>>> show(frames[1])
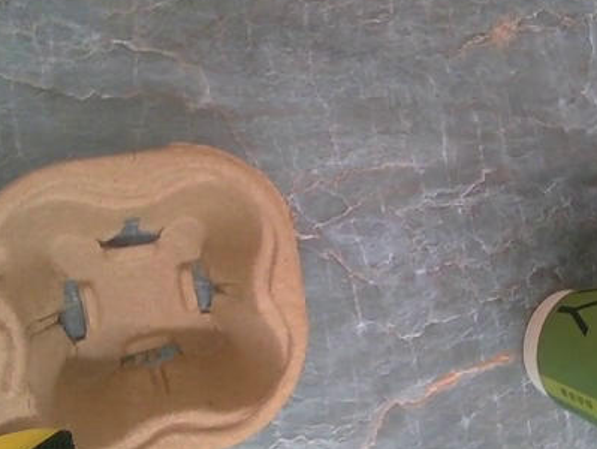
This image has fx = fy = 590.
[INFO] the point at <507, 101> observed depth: 29 cm
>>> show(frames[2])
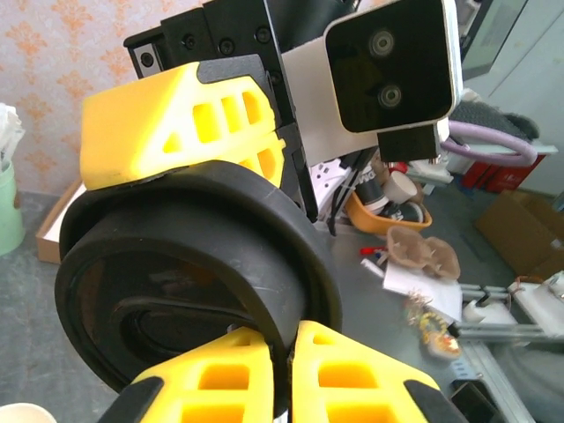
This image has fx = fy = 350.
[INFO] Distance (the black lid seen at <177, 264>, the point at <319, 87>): 10 cm
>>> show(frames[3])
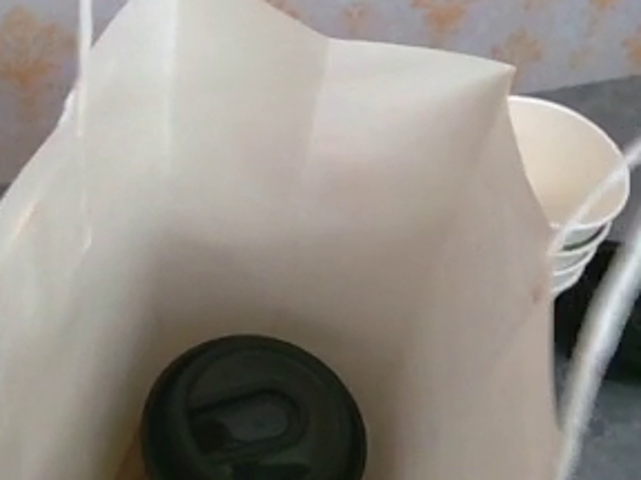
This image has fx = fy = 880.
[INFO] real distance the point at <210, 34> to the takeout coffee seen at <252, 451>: 15 cm
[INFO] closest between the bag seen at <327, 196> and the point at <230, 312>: The bag seen at <327, 196>
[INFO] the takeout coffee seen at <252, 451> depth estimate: 32 cm
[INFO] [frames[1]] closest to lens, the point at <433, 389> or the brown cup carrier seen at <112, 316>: The brown cup carrier seen at <112, 316>
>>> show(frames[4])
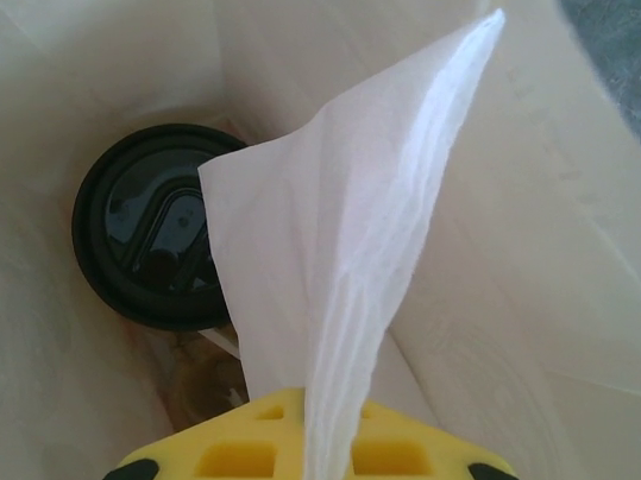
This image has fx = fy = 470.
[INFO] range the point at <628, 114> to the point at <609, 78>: 3 cm
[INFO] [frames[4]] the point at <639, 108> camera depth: 38 cm
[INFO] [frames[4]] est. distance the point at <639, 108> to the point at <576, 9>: 9 cm
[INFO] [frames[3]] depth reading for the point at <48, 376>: 25 cm
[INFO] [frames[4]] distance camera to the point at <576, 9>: 38 cm
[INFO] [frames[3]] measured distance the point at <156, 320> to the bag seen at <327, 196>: 9 cm
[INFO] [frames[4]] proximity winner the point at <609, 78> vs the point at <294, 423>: The point at <294, 423>
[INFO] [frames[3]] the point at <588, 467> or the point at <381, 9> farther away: The point at <381, 9>
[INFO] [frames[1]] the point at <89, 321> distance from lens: 23 cm
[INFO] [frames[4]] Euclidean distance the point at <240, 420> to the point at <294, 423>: 1 cm
